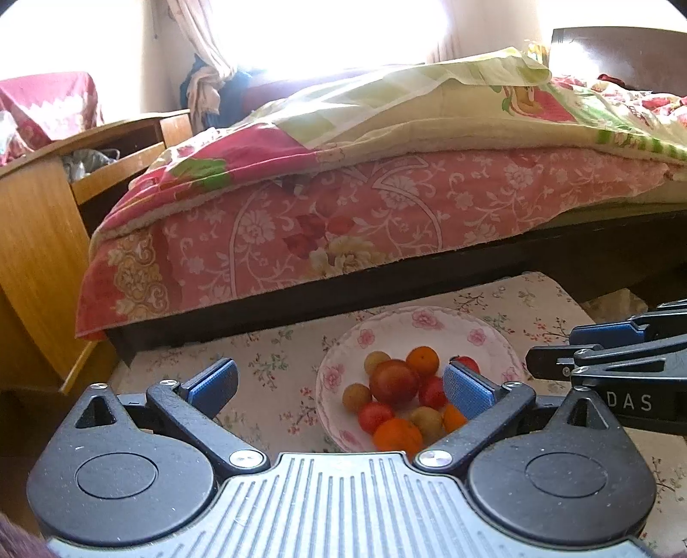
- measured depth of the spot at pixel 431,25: 185.2 cm
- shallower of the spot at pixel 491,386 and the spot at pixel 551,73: the spot at pixel 491,386
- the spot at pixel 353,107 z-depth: 34.2 cm
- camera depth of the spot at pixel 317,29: 190.4 cm
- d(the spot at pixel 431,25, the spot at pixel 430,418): 282.1 cm
